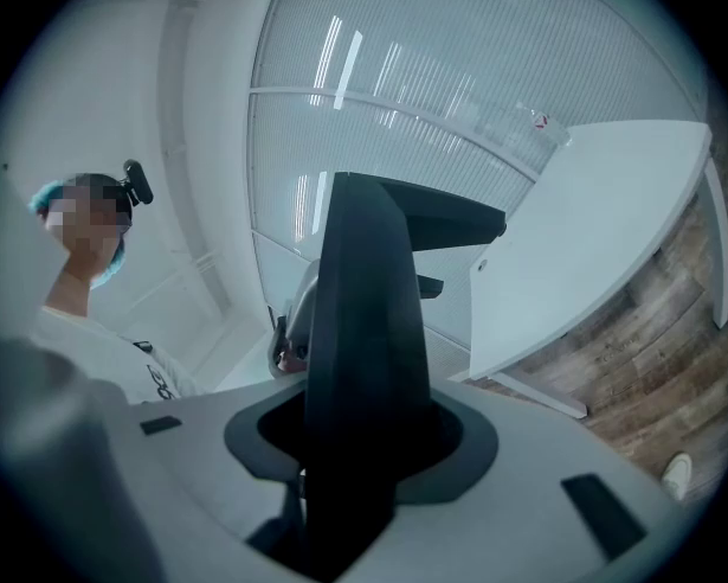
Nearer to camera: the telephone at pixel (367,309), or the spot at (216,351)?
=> The telephone at pixel (367,309).
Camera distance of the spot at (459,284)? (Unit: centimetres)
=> 91.4 cm.
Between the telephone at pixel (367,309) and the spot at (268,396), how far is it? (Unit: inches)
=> 2.4 in.
